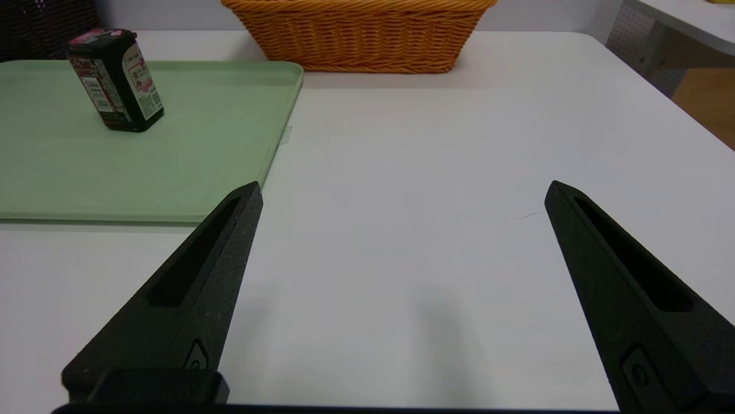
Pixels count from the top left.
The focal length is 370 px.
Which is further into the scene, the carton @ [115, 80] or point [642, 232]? the carton @ [115, 80]
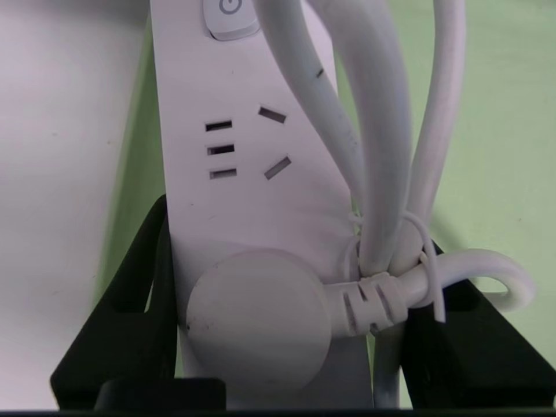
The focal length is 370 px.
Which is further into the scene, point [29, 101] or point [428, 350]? point [29, 101]
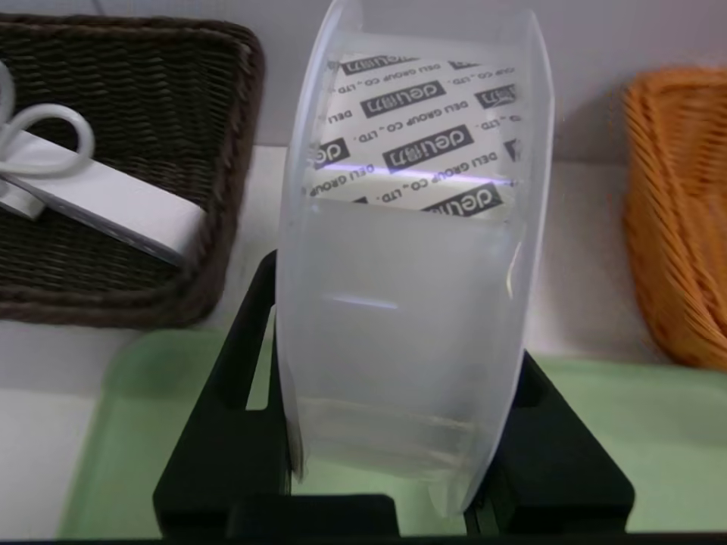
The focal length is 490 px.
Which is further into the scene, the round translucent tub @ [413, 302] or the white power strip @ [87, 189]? the white power strip
